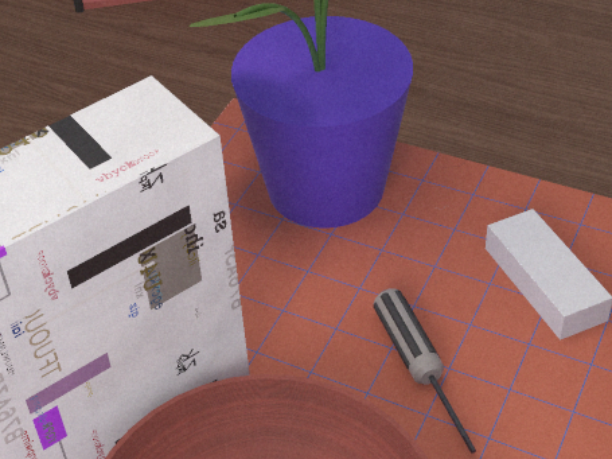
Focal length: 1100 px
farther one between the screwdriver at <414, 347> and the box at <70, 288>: the screwdriver
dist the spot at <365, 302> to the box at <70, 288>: 24.0 centimeters
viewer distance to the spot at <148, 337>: 55.4 centimeters
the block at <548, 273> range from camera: 67.1 centimeters
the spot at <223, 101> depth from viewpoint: 195.6 centimeters
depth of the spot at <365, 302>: 68.9 centimeters
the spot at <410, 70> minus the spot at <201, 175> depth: 17.3 centimeters
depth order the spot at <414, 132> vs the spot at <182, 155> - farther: the spot at <414, 132>
